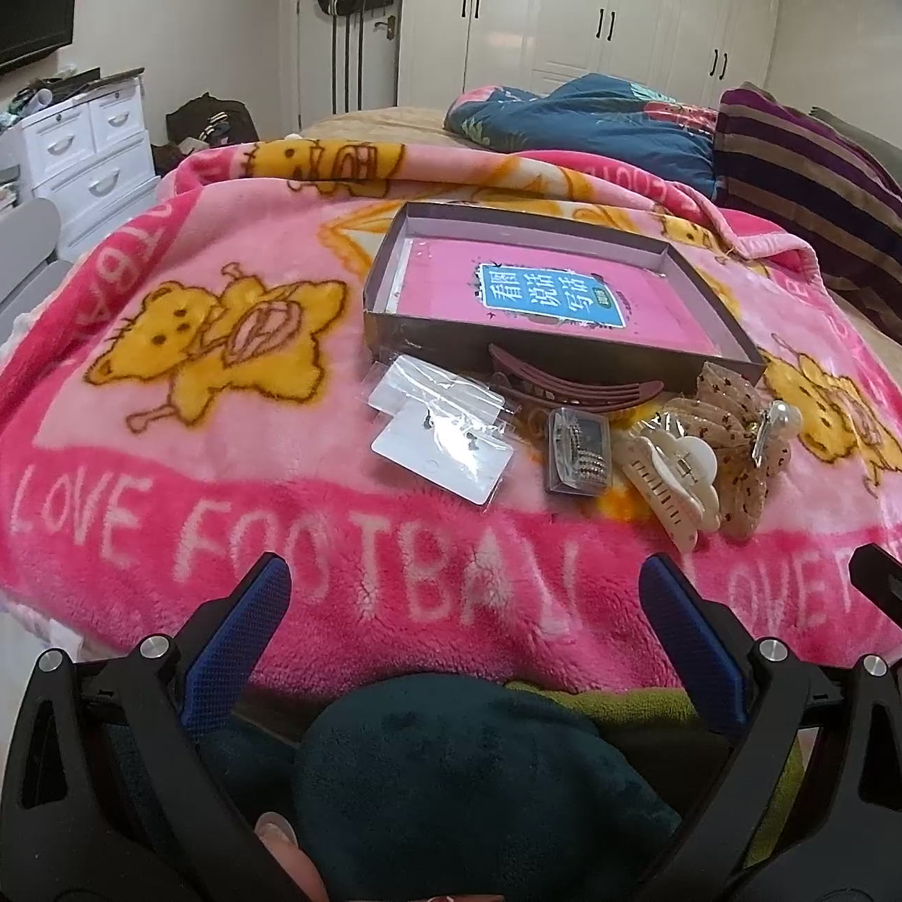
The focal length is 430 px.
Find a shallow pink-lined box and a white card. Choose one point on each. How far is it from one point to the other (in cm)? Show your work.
Shallow pink-lined box: at (595, 305), depth ≈ 35.2 cm
White card: at (464, 461), depth ≈ 21.5 cm
Difference in the image plane ≈ 17.5 cm
Depth difference = 35.2 - 21.5 = 13.7 cm
Distance = √(difference in the image plane² + depth difference²) = √(17.5² + 13.7²) = 22.2 cm
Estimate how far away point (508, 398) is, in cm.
24.6
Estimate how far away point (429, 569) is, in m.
0.193
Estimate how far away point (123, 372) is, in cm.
24.1
